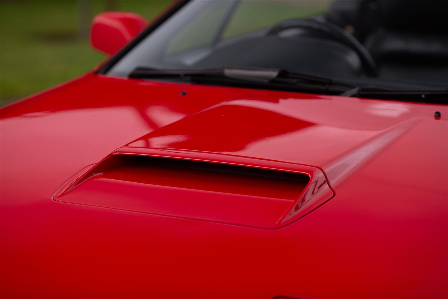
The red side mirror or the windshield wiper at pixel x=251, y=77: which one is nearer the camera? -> The windshield wiper.
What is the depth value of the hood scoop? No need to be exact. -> Approx. 1.3 metres.
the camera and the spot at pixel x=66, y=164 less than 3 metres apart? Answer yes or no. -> Yes.
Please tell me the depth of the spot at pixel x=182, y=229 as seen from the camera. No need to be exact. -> Approx. 1.2 metres.
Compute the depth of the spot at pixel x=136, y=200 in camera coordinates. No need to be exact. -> Approx. 1.3 metres.
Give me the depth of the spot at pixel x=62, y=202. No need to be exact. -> Approx. 1.3 metres.
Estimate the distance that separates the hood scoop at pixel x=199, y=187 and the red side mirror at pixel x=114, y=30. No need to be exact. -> Approx. 1.0 metres.
